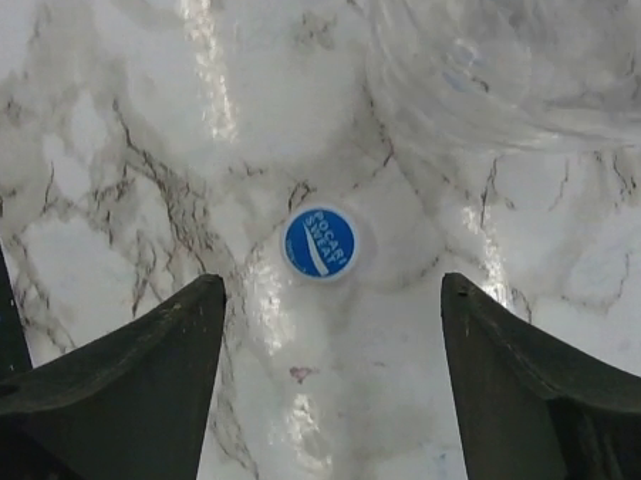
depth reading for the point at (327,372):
220 millimeters
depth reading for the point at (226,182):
215 millimeters
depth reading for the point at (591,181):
197 millimeters
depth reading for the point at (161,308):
120 millimeters
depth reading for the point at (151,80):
213 millimeters
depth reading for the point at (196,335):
125 millimeters
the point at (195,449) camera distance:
125 millimeters
